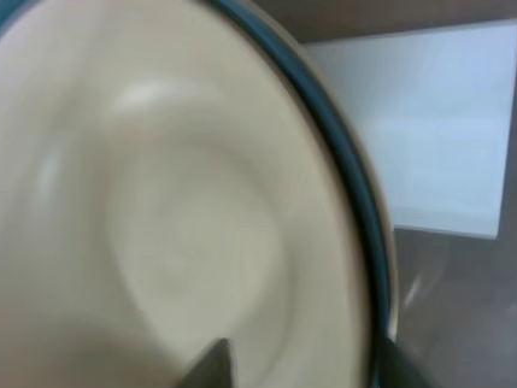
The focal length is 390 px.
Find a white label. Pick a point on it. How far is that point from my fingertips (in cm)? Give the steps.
Where the fingertips would meet: at (293, 359), depth ≈ 9.5 cm
White label: at (441, 133), depth ≈ 14.6 cm
Forward = object depth - fingertip depth = 14.6 - 9.5 = 5.1 cm
Right of the fingertips ≈ 5.6 cm
Down from the fingertips ≈ -6.6 cm
Distance = √(forward² + right² + down²) = √(5.1² + 5.6² + (-6.6)²) = 10.0 cm
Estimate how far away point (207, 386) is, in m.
0.076
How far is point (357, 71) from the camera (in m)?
0.155
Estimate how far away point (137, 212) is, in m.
0.191
